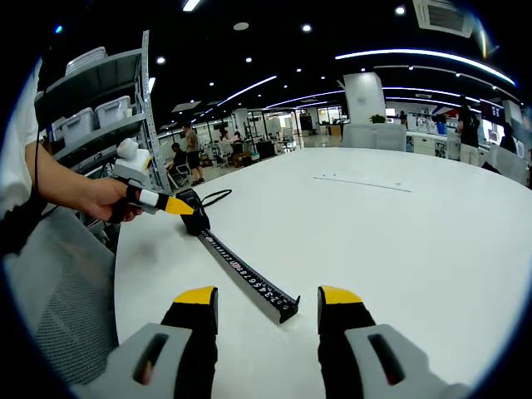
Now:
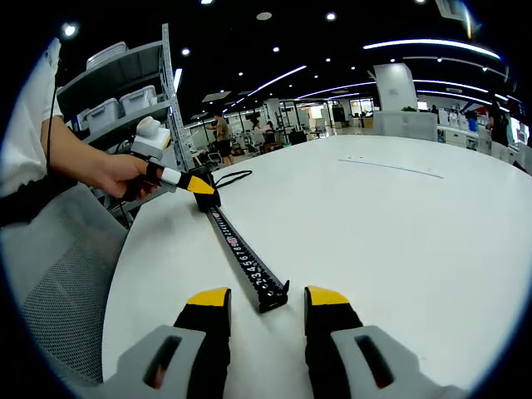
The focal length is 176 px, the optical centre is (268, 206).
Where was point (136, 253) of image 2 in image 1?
[134, 280]
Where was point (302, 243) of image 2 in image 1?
[298, 262]
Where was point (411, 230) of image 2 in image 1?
[385, 244]
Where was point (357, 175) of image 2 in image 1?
[334, 194]
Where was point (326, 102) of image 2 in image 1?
[294, 111]
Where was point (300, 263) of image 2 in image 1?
[300, 280]
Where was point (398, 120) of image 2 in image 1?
[368, 131]
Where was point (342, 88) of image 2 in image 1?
[310, 97]
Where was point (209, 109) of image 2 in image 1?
[179, 119]
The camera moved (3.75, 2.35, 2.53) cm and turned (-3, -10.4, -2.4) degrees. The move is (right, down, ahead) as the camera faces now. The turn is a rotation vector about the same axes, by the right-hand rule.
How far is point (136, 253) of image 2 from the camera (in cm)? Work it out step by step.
In image 1: (134, 280)
Lens distortion: too large to triangulate
Estimated depth ≈ 23.3 cm
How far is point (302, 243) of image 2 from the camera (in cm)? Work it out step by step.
In image 1: (298, 262)
Lens distortion: small
Corrected for the turn = (298, 262) rotated by (3, 10.4, 2.4) degrees = (329, 256)
Disparity in x = 329 - 302 = 27 px
Pixels from centre = 329 - 268 = 61 px
Depth = (focal length × move right - pixels from centre × move ahead) / disparity = (176 × 3.75 - 61 × 2.53) / 27 = (660 - 154.33) / 27 = 505.67 / 27 = 18.7 cm
